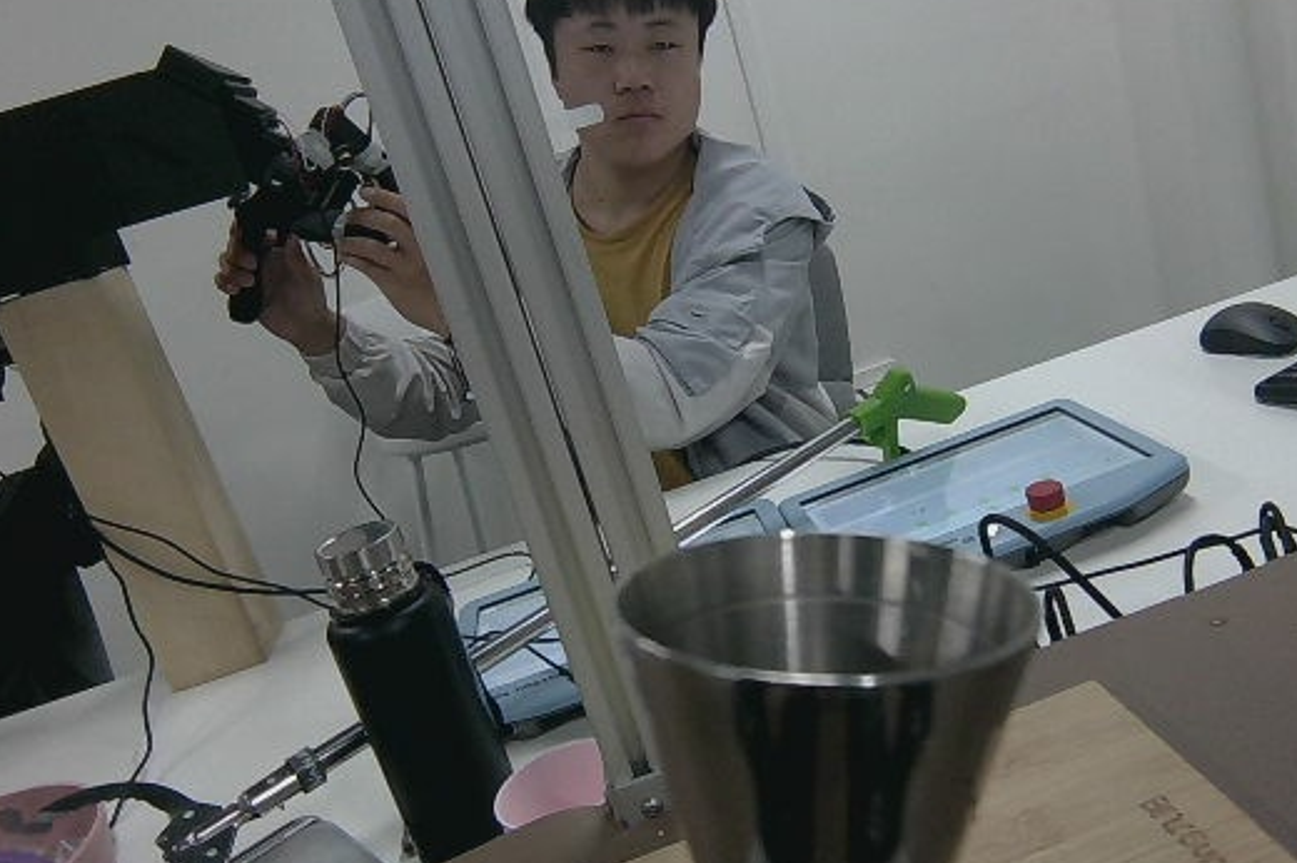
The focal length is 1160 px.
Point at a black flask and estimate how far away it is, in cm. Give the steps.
Pixel: (395, 639)
Edge pixels: (358, 710), (469, 665)
Size in pixels = √((469 - 358)² + (710 - 665)²) = 120 px
Real size ≈ 6.6 cm
Distance from the camera = focal length × real size / size in pixels = 1160 × 6.6 / 120 = 63.8 cm
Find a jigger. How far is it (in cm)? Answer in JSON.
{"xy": [834, 801], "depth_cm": 11.4}
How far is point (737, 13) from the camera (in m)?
2.370
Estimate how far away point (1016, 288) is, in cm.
264.6
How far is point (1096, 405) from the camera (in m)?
1.142
